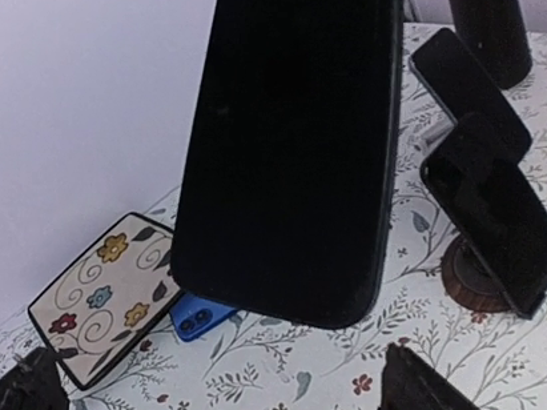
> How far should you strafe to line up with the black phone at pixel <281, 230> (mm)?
17mm right
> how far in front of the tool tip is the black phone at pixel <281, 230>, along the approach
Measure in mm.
41mm
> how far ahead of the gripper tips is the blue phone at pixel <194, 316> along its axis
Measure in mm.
254mm
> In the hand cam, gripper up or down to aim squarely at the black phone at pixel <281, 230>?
up
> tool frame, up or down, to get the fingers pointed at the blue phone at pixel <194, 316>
down
